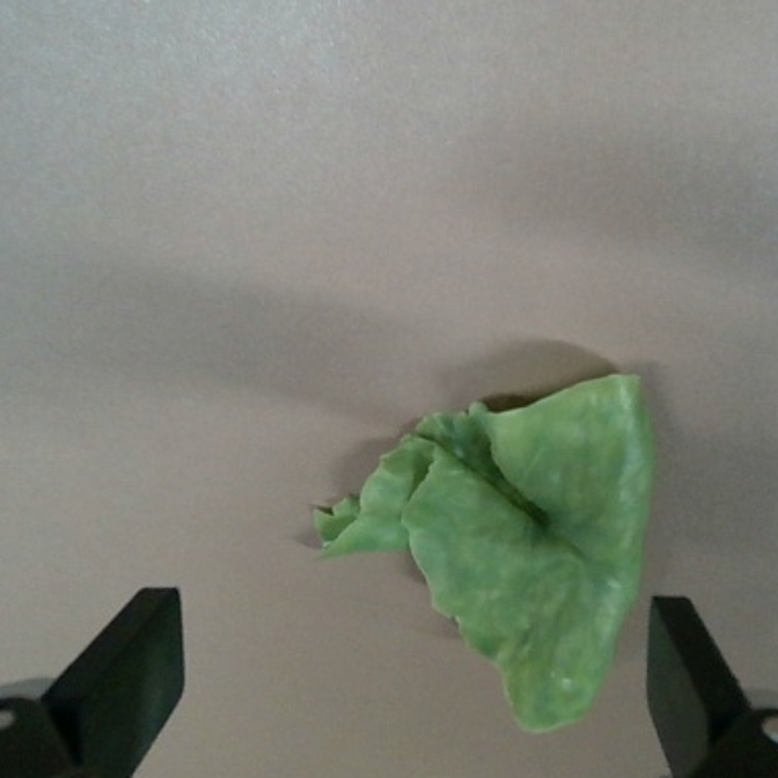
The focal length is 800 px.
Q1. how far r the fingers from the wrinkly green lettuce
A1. 3.5 in.

